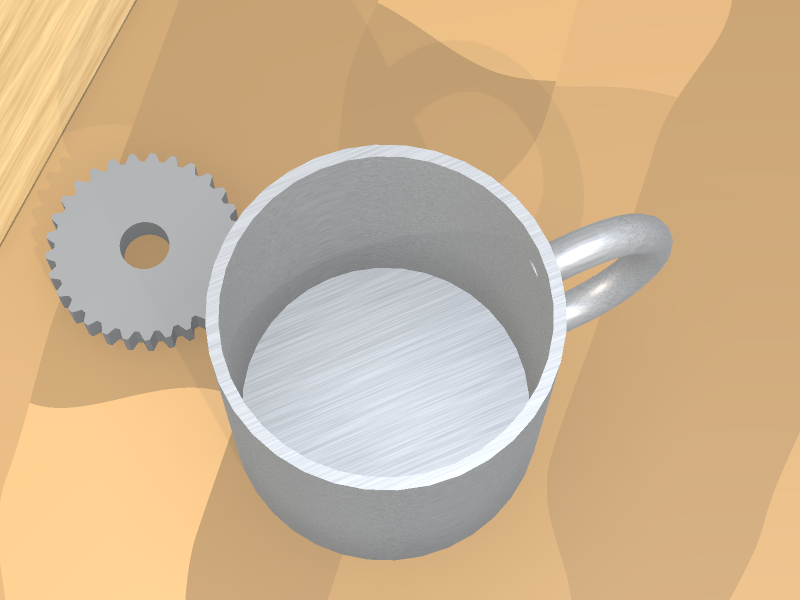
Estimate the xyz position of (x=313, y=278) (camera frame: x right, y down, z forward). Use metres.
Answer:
(-0.023, -0.006, 0.566)

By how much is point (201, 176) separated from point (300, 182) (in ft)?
0.285

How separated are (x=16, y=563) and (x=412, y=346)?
12.0cm

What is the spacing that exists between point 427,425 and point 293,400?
37mm

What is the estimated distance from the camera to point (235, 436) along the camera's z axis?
0.521 meters

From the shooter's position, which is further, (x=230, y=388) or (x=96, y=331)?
(x=96, y=331)

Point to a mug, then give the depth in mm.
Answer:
(401, 342), 568 mm

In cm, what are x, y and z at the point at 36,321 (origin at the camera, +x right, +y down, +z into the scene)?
(-10.0, 0.6, 57.4)

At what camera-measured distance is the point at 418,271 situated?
57.4 cm

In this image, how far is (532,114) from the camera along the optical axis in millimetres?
593

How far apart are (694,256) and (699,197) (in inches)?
0.69

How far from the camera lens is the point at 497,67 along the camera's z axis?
0.597m

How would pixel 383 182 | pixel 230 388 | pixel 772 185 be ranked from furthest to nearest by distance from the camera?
pixel 772 185 > pixel 383 182 > pixel 230 388

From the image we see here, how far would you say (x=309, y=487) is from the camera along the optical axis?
48.6 centimetres

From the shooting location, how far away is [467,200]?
507 mm

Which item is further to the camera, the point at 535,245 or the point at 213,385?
the point at 213,385

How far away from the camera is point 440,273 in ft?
1.869

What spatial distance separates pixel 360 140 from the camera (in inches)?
23.23
